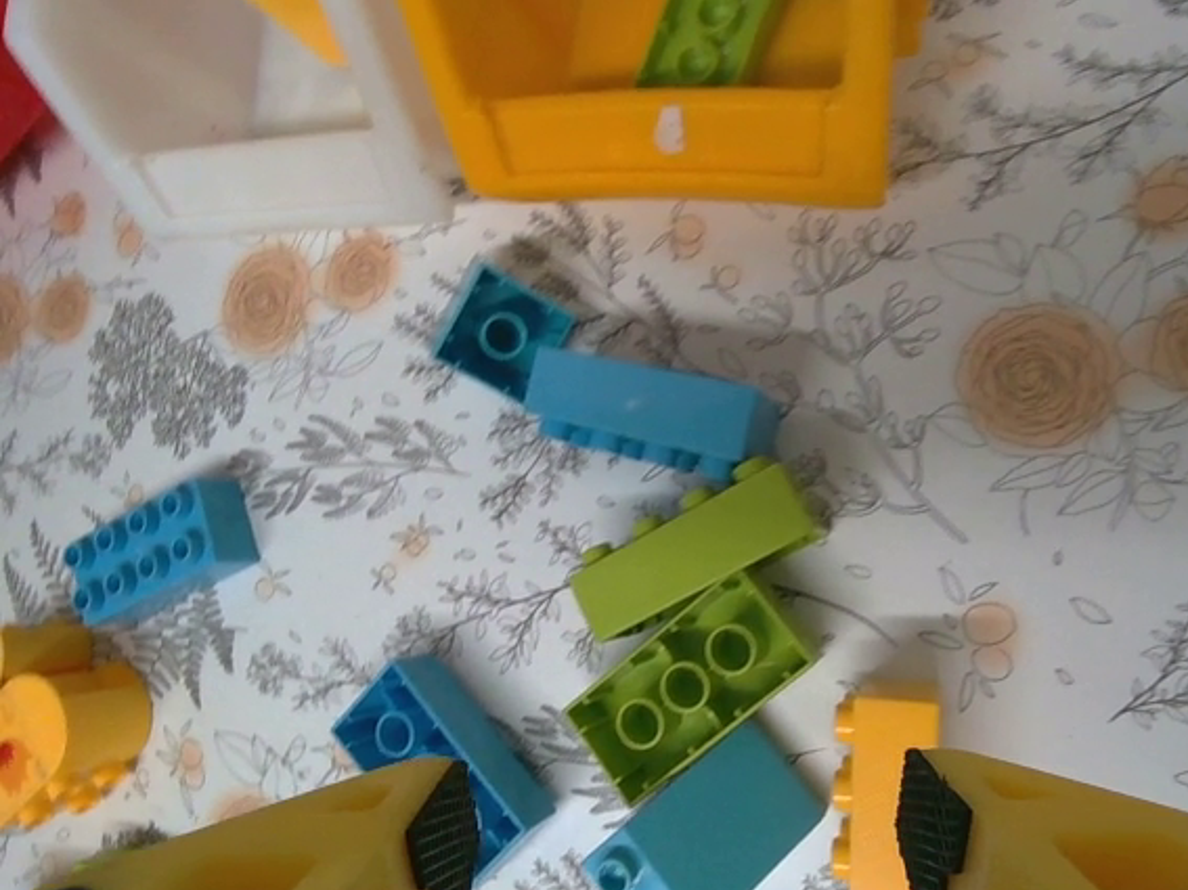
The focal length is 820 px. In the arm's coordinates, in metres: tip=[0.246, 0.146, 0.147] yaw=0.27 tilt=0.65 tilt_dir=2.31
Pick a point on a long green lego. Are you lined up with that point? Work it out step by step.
Long green lego: at (734, 648)
Where the gripper would land if lowered straight down: (848, 673)
Offset right in the picture: about -0.027 m
Offset up in the picture: about 0.007 m
Picture right, in the arm's axes = (cos(yaw), sin(yaw)) = (cos(0.27), sin(0.27)) = (0.964, 0.267)
Picture up, in the arm's axes = (-sin(yaw), cos(yaw)) = (-0.267, 0.964)
Move = offset right * picture right + offset up * picture up = -0.027 * (0.964, 0.267) + 0.007 * (-0.267, 0.964) = (-0.028, 0.000) m
Goal = tip + move = (0.246, 0.146) + (-0.028, 0.000) = (0.218, 0.146) m
Distance to move = sqrt((-0.028)^2 + 0.000^2) = 0.028 m
Lined up (within 0.02 m)? 0.028 >= 0.02, so no
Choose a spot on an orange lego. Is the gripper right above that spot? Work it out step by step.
Orange lego: at (72, 727)
Where the gripper would land if lowered straight down: (848, 673)
Offset right in the picture: about -0.252 m
Offset up in the picture: about -0.018 m
Picture right, in the arm's axes = (cos(yaw), sin(yaw)) = (cos(0.27), sin(0.27)) = (0.964, 0.267)
Picture up, in the arm's axes = (-sin(yaw), cos(yaw)) = (-0.267, 0.964)
Move = offset right * picture right + offset up * picture up = -0.252 * (0.964, 0.267) + (-0.018) * (-0.267, 0.964) = (-0.238, -0.085) m
Goal = tip + move = (0.246, 0.146) + (-0.238, -0.085) = (0.008, 0.061) m
Distance to move = sqrt((-0.238)^2 + (-0.085)^2) = 0.253 m
Lined up (within 0.02 m)? 0.253 >= 0.02, so no
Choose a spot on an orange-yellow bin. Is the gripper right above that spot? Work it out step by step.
Orange-yellow bin: at (529, 61)
Where the gripper would land if lowered straight down: (848, 673)
Offset right in the picture: about -0.080 m
Offset up in the picture: about 0.178 m
Picture right, in the arm's axes = (cos(yaw), sin(yaw)) = (cos(0.27), sin(0.27)) = (0.964, 0.267)
Picture up, in the arm's axes = (-sin(yaw), cos(yaw)) = (-0.267, 0.964)
Move = offset right * picture right + offset up * picture up = -0.080 * (0.964, 0.267) + 0.178 * (-0.267, 0.964) = (-0.125, 0.150) m
Goal = tip + move = (0.246, 0.146) + (-0.125, 0.150) = (0.121, 0.296) m
Distance to move = sqrt((-0.125)^2 + 0.150^2) = 0.195 m
Lined up (within 0.02 m)? 0.195 >= 0.02, so no
